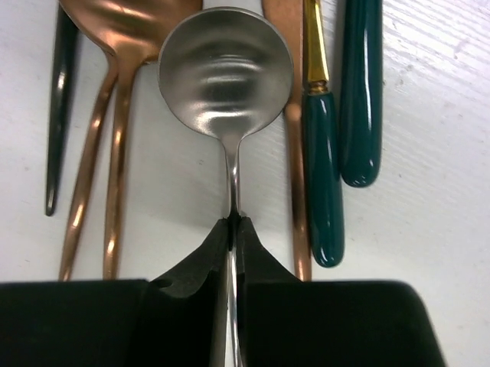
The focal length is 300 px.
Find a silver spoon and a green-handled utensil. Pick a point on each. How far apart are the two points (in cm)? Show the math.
Silver spoon: pixel (225, 64), depth ≈ 10.8 cm
Green-handled utensil: pixel (325, 212), depth ≈ 13.3 cm
Offset in the image plane ≈ 6.9 cm
Depth offset = 13.3 - 10.8 = 2.5 cm
Distance = sqrt(offset in the image plane^2 + depth offset^2) = sqrt(6.9^2 + 2.5^2) = 7.3 cm
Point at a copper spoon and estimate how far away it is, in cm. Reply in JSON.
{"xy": [130, 28], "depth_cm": 11.0}
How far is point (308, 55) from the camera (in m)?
0.111
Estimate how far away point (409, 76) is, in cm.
11.7
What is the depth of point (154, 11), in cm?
10.8
